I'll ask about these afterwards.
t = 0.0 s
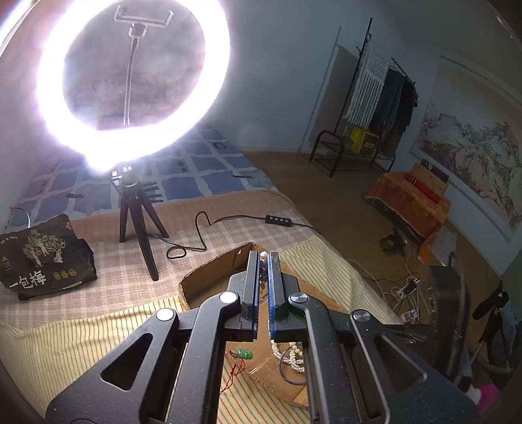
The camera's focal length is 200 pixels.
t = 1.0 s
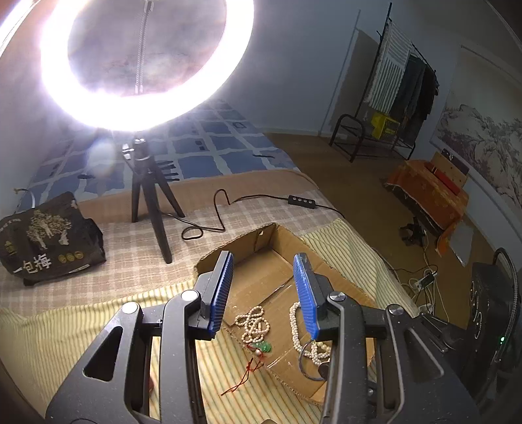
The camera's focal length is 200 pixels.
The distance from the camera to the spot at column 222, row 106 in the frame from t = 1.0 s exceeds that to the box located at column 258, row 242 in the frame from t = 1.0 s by 78.1cm.
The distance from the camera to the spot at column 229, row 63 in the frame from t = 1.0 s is 19.6cm.
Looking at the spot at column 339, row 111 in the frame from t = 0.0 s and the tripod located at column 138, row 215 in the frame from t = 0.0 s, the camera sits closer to the tripod located at column 138, row 215 in the frame from t = 0.0 s.
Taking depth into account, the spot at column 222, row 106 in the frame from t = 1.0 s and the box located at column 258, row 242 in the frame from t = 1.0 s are 108.0cm apart.
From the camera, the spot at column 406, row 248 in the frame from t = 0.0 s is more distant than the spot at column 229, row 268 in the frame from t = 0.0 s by 78.2cm.
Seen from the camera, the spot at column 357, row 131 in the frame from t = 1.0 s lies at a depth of 164.8cm.
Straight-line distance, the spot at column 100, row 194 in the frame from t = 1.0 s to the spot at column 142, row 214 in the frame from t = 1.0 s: 15.9cm.
